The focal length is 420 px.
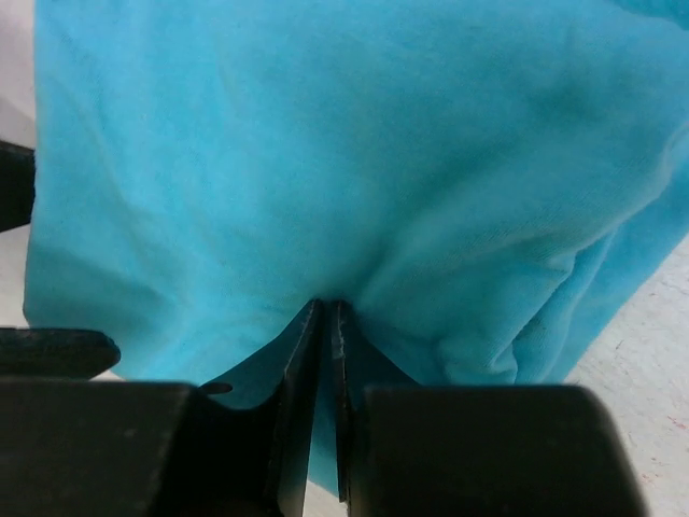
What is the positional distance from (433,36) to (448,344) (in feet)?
0.263

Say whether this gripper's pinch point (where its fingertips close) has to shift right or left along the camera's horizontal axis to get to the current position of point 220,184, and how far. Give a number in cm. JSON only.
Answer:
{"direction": "left", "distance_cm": 3.2}

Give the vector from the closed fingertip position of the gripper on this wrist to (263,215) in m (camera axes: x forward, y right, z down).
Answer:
(-0.021, -0.019, -0.031)

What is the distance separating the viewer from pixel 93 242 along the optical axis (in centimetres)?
15.2

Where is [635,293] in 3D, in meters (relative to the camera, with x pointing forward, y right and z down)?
(0.120, 0.084, 0.008)

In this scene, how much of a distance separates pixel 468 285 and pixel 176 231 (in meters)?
0.096

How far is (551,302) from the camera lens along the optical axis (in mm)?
111

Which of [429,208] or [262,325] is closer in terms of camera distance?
[429,208]

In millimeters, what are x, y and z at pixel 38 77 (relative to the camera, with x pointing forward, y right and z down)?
(137, -101, -62)

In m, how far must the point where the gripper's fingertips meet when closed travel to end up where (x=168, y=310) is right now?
0.059

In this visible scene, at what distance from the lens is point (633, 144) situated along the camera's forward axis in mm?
93

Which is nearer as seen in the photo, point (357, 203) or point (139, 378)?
point (357, 203)

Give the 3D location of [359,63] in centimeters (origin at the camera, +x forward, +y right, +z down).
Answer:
(10.6, 0.4, -5.1)

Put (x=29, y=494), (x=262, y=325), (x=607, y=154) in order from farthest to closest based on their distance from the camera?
(x=262, y=325), (x=607, y=154), (x=29, y=494)

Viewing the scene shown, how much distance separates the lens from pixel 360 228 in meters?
0.123

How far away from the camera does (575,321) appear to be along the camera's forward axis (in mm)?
119

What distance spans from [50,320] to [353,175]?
13.5cm

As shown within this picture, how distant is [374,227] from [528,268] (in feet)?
0.139

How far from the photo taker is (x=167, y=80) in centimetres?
12.8

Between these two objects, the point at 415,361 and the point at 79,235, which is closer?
the point at 415,361

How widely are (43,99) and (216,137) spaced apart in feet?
0.212

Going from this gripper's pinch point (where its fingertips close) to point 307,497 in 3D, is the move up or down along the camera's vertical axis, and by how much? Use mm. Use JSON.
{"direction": "down", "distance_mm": 87}

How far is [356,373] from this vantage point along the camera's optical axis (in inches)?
3.39

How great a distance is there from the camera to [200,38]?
120mm

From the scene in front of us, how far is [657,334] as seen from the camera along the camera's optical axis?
0.121 m

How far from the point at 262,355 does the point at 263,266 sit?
0.046 meters

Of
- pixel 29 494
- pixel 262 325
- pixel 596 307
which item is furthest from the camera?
pixel 262 325
